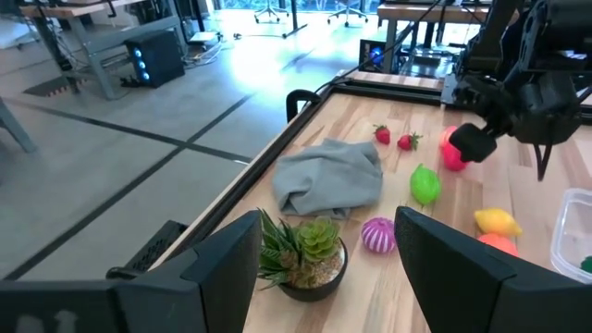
If this photo were flipped top-to-bottom, on which side of centre would the lemon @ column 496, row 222 be: right or left?
Options: left | right
right

Want the lemon farther from the image centre? Push it from which side, right or left?
Options: left | right
left

